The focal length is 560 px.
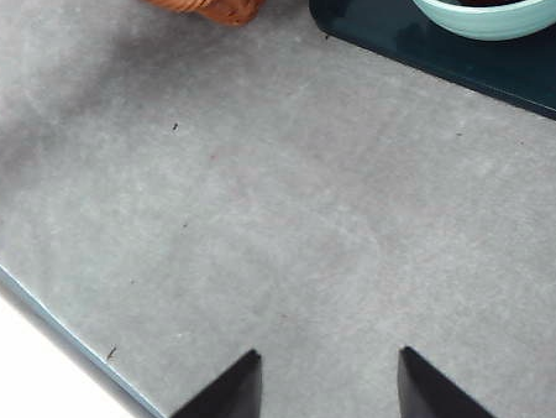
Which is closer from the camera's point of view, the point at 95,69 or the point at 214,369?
the point at 214,369

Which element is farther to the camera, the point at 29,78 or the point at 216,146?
the point at 29,78

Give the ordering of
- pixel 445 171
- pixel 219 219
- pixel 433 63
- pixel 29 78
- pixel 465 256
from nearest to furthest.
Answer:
1. pixel 465 256
2. pixel 445 171
3. pixel 433 63
4. pixel 219 219
5. pixel 29 78

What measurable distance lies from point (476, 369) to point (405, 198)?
100mm

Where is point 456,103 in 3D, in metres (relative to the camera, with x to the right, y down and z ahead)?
(0.104, -0.061, 0.319)

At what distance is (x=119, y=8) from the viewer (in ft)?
1.549

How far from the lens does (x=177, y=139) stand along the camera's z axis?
0.397 m

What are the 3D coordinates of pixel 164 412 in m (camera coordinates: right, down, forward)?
(-0.065, 0.118, 0.326)

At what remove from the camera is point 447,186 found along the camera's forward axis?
0.303 meters

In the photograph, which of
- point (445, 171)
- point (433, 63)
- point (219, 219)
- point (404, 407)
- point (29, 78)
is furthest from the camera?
point (29, 78)

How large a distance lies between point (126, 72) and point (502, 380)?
343 millimetres

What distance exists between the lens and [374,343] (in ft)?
0.947

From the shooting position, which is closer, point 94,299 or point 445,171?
point 445,171

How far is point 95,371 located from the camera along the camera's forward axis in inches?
14.14

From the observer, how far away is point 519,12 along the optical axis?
260 millimetres

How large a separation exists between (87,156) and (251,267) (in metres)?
0.170

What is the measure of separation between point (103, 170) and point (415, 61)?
9.11 inches

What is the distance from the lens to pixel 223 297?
1.103ft

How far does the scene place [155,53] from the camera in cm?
43.7

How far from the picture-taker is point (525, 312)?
26.3 cm

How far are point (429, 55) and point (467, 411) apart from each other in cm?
28.2

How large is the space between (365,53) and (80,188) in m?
0.223

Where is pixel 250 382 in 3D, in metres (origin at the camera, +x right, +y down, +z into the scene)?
(-0.005, 0.033, 0.106)
